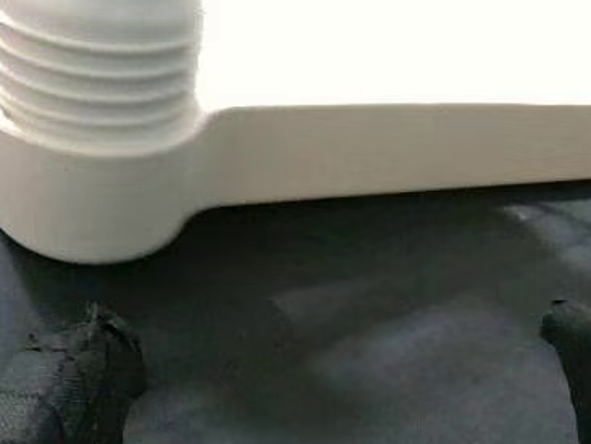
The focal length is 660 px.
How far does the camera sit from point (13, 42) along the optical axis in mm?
129

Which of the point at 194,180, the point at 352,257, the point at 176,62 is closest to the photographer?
the point at 176,62

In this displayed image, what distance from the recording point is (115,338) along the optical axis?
93 mm

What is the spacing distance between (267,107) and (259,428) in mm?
74

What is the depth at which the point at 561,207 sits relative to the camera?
0.24m

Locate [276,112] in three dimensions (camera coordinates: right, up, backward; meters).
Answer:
(-0.004, 0.026, -0.159)

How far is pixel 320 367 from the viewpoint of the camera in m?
0.16

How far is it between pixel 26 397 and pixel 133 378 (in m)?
0.03

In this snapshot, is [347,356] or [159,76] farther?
[347,356]

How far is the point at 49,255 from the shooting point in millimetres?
158

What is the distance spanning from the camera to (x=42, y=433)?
0.07 meters

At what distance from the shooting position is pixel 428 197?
23.2cm

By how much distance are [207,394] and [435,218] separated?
110mm

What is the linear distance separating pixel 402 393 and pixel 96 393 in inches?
3.77

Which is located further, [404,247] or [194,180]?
[404,247]

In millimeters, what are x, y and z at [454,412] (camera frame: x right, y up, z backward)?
(39, -47, -157)

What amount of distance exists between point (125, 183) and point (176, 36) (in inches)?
1.32

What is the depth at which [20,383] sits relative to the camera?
74mm

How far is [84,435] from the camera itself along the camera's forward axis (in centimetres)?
7.7

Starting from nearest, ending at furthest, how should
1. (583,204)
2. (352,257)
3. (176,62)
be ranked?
(176,62)
(352,257)
(583,204)

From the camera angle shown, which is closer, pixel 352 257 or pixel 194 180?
pixel 194 180

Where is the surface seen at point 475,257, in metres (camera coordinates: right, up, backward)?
(0.059, -0.012, -0.212)
